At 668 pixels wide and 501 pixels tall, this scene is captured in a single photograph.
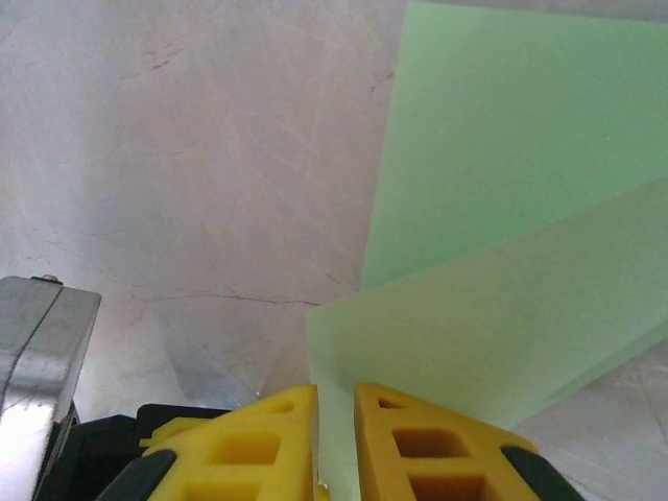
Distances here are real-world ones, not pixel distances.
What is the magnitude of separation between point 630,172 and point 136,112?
0.145m

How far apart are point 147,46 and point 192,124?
1.12 inches

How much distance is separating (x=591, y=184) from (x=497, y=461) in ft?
0.169

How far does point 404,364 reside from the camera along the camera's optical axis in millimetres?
107

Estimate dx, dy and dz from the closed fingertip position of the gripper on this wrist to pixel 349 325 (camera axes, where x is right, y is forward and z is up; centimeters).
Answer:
(0.4, 2.5, 1.4)

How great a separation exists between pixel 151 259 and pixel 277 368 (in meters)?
0.072

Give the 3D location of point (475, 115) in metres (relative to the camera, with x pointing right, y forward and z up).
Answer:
(0.029, 0.082, 0.027)

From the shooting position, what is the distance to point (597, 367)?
0.085 metres

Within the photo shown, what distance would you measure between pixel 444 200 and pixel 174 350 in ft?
0.484

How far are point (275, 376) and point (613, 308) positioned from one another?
4.33 inches

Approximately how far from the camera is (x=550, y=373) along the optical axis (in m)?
0.090

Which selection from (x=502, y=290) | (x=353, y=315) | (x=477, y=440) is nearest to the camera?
(x=477, y=440)

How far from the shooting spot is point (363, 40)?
8.9 centimetres

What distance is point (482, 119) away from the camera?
0.082m

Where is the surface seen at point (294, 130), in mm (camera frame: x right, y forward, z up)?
(-9, 108, 32)

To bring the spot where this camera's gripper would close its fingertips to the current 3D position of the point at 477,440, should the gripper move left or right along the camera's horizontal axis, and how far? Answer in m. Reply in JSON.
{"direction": "right", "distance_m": 0.022}

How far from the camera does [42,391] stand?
88mm

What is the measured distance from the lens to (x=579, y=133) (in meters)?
0.073

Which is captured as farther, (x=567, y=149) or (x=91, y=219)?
(x=91, y=219)

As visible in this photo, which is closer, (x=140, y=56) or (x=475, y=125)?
(x=475, y=125)

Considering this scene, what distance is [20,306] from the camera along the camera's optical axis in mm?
94

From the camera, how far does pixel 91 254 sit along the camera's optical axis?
0.662 feet

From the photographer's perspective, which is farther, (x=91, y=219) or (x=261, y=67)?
(x=91, y=219)

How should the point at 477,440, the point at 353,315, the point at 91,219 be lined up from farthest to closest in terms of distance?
the point at 91,219, the point at 353,315, the point at 477,440

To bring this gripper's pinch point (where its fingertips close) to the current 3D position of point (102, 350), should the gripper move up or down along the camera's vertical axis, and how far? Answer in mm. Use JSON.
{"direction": "down", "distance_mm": 23}

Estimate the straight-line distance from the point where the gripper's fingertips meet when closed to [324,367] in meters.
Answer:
0.036

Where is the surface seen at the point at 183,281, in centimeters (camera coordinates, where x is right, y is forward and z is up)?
(-5.8, 16.3, -1.2)
